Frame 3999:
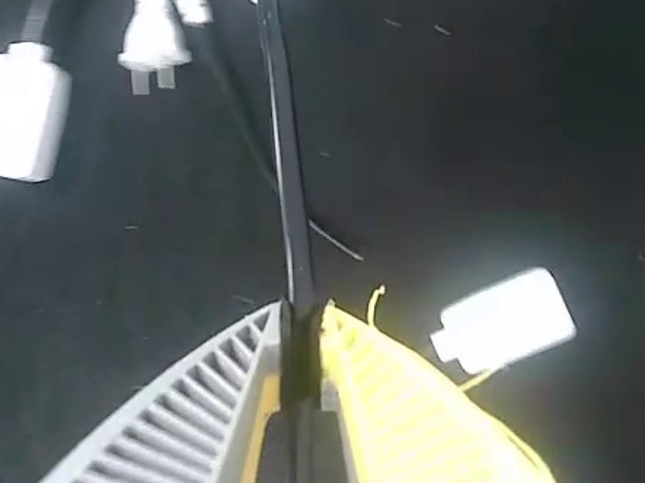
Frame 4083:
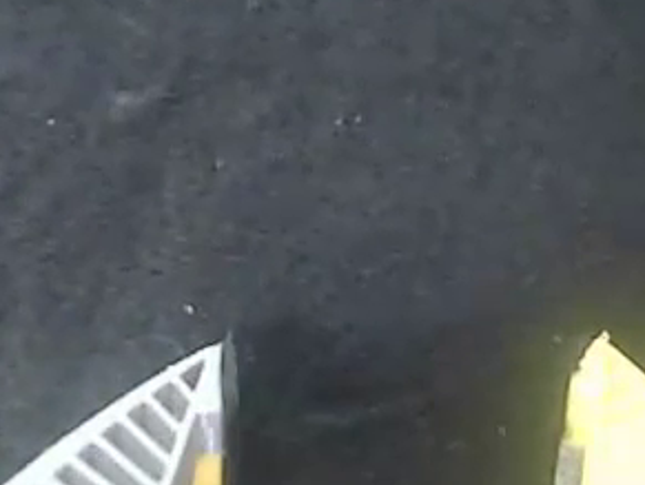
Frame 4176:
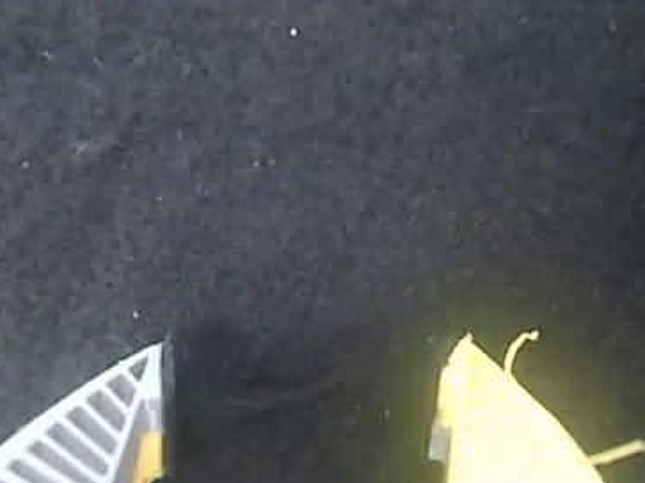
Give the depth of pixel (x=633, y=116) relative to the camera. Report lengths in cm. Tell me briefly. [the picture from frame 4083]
Somewhere near 13.0 centimeters.

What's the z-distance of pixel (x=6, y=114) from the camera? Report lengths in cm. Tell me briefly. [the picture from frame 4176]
Approximately 11.9 centimeters.

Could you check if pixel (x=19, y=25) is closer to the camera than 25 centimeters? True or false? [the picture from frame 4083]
True.

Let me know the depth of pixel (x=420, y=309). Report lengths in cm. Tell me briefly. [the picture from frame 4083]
About 12.9 centimeters.

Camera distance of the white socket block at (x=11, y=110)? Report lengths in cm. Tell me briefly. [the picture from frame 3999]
Roughly 28.5 centimeters from the viewpoint.

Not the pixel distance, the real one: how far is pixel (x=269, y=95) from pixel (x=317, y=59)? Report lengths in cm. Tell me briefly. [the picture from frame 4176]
Around 0.9 centimeters.

